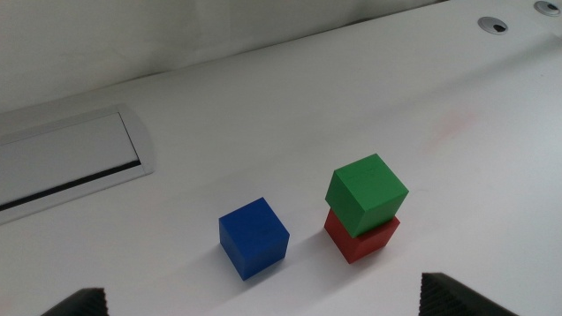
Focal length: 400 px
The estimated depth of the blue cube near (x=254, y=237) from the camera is 0.361 m.
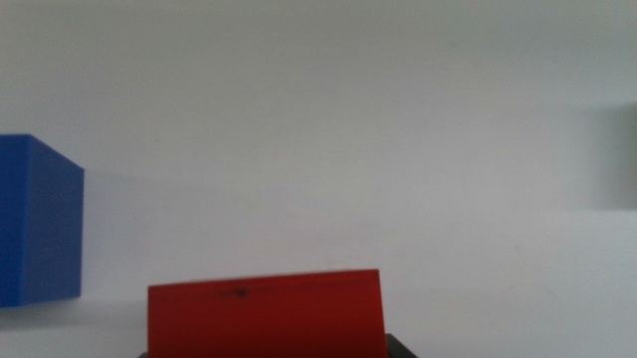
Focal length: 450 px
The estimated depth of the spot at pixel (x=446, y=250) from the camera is 0.179 m.
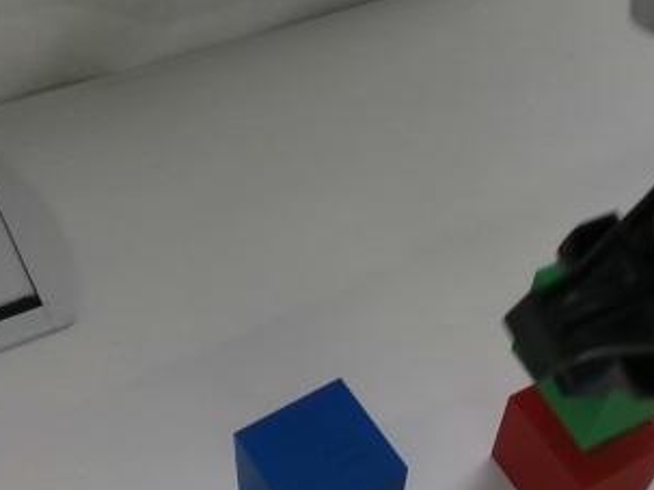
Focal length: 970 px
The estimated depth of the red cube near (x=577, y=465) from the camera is 0.360 m.
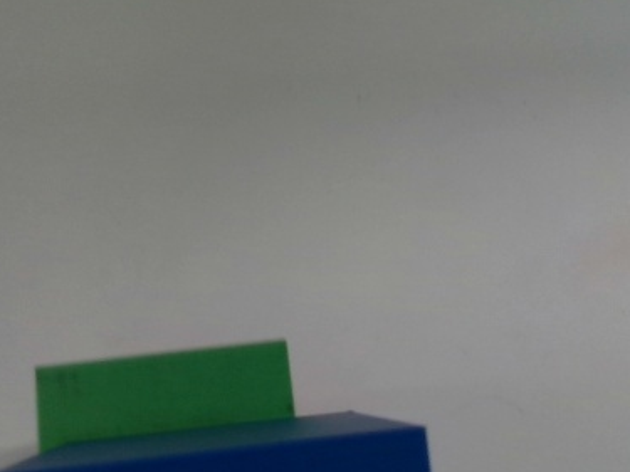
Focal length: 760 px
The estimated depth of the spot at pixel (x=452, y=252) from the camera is 0.245 m.
